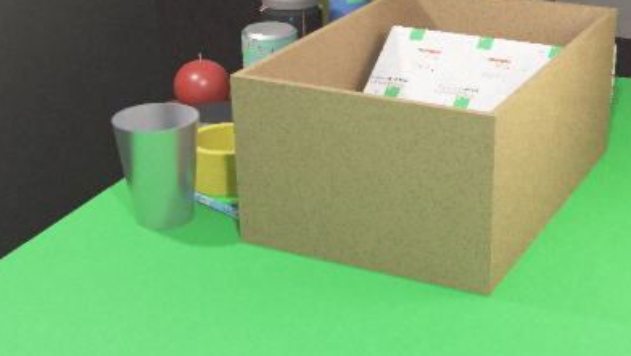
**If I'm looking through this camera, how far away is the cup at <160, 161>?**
1.12 metres

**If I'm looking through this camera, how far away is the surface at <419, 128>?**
0.98 metres

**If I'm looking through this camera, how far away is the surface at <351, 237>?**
1.06 metres

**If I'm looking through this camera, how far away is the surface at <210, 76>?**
1.43 metres

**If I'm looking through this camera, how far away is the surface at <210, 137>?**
1.29 metres

